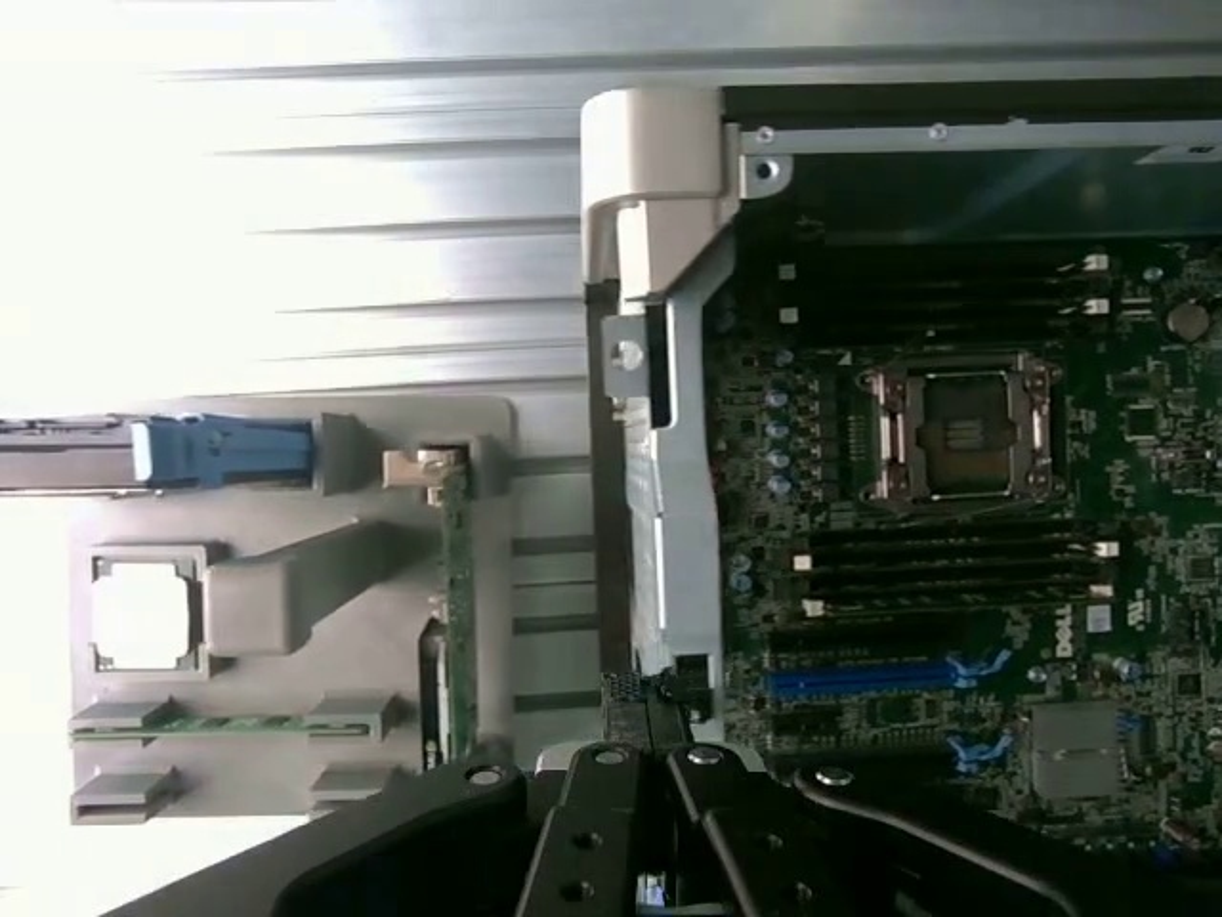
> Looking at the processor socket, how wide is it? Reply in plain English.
Just about 8.4 cm.
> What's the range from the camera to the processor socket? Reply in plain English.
Close to 36.2 cm.
